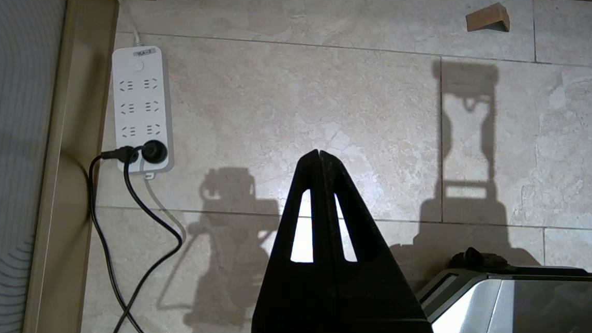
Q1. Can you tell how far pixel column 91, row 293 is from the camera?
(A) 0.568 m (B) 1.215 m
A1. (A) 0.568 m

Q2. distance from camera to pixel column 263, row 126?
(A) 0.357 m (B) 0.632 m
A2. (B) 0.632 m

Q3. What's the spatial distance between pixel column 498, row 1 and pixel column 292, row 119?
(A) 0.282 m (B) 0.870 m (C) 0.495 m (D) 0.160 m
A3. (C) 0.495 m

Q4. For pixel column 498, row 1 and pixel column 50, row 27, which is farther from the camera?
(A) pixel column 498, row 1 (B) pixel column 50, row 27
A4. (A) pixel column 498, row 1

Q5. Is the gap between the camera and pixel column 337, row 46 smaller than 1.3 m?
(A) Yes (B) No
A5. (A) Yes

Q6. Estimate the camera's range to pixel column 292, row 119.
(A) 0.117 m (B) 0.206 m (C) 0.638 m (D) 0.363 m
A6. (C) 0.638 m

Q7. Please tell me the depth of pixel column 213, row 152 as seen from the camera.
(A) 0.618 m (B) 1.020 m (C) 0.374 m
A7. (A) 0.618 m

